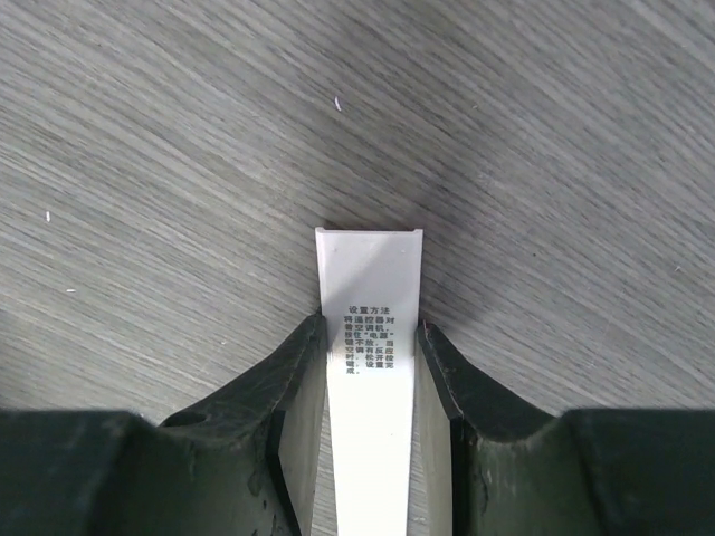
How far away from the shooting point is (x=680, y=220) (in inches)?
4.96

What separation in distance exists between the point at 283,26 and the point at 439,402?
0.088 meters

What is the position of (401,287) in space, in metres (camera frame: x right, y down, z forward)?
(0.013, 0.006, 0.138)

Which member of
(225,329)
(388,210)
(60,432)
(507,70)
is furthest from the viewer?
(225,329)

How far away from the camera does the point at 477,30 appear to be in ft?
0.351

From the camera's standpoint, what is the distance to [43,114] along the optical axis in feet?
0.408

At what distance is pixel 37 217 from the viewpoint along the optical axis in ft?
0.457

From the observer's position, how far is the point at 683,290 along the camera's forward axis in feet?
0.449

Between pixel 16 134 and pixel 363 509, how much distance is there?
0.172 metres

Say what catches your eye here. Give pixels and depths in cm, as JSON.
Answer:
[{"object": "flat white plastic battery cover", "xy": [368, 269], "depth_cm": 13.6}, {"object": "grey wood-grain table", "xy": [631, 168], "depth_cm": 12.0}]

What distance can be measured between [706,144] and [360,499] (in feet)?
0.545

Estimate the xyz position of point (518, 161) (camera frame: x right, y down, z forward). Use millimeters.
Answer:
(41, -27, 121)

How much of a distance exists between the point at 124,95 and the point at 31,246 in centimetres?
5.8

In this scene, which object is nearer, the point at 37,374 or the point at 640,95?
the point at 640,95

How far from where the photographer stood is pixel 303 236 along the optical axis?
137mm

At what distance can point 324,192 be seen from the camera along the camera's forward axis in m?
0.130

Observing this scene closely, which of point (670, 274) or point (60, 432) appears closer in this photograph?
point (60, 432)

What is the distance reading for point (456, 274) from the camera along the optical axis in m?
0.139
